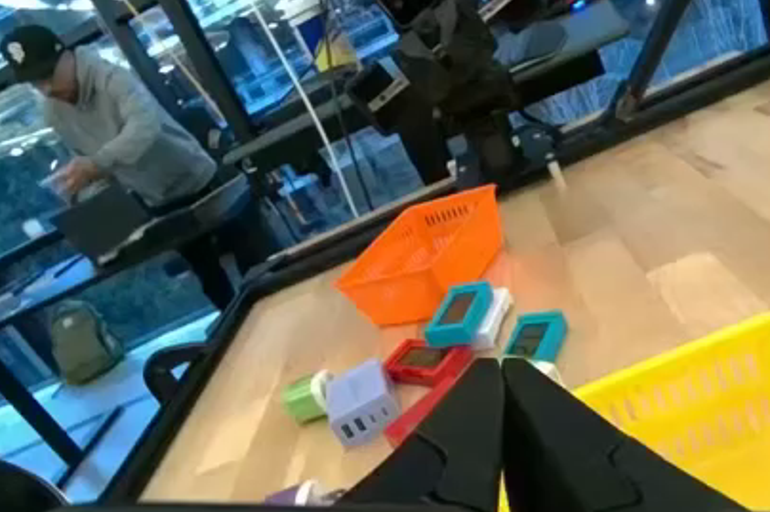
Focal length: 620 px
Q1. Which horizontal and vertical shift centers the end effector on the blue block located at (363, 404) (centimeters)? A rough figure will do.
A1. 6 centimeters to the left and 17 centimeters down

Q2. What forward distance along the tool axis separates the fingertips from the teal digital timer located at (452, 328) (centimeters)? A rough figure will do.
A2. 30 centimeters

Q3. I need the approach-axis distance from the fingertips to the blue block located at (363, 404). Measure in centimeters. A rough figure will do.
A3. 26 centimeters

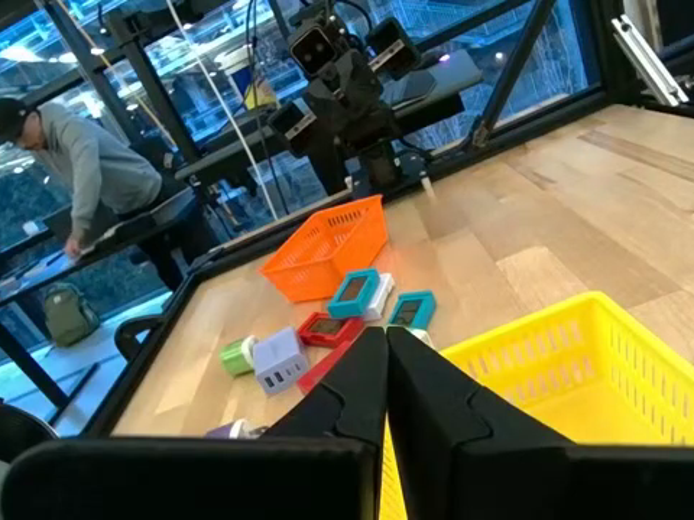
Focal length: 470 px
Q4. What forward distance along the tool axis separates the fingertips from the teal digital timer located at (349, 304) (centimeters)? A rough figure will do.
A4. 30 centimeters

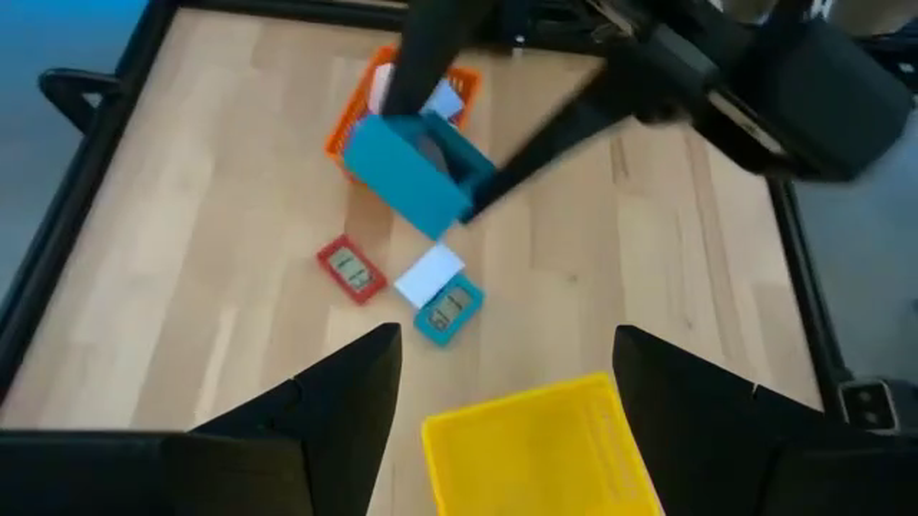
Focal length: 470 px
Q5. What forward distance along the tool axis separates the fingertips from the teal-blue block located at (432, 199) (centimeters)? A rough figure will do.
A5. 3 centimeters

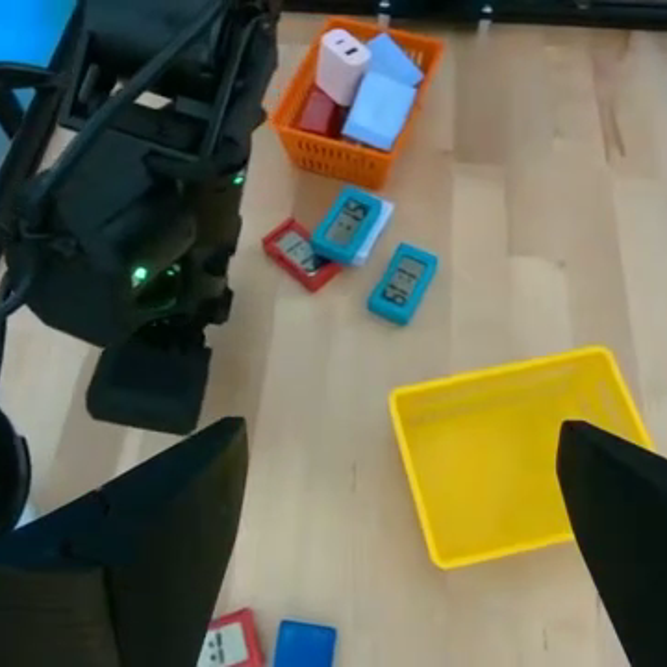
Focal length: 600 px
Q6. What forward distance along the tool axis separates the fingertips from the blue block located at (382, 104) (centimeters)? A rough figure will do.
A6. 43 centimeters

